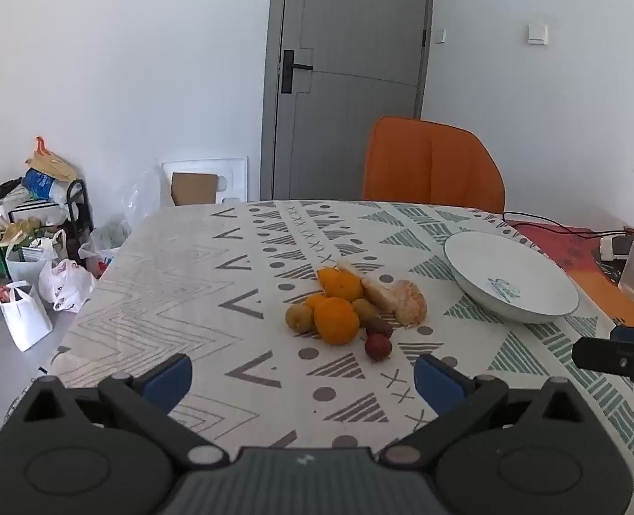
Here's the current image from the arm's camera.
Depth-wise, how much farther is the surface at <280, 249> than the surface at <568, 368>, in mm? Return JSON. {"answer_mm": 165}
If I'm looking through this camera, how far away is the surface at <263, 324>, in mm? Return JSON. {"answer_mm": 313}
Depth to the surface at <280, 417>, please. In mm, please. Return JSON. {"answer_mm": 225}
